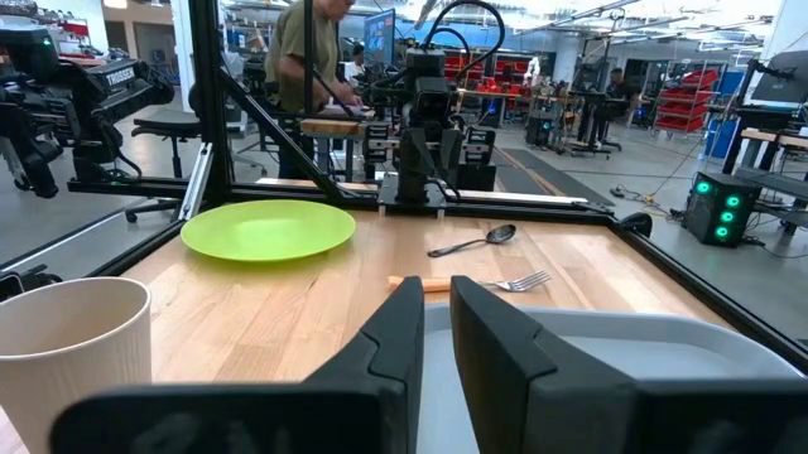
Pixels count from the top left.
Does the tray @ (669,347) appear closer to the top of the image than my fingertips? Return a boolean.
False.
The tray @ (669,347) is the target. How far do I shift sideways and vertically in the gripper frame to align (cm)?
The gripper should go 25.7 centimetres right and 20.2 centimetres down.
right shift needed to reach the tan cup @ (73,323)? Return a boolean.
False
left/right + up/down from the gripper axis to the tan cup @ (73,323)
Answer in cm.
It's 21.6 centimetres left and 9.1 centimetres down.
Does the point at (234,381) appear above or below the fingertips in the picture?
In the picture, the point at (234,381) is below the fingertips.
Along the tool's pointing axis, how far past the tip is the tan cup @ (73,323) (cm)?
About 11.9 centimetres, forward only.
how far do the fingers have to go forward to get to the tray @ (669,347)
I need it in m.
I'd say 0.242 metres.
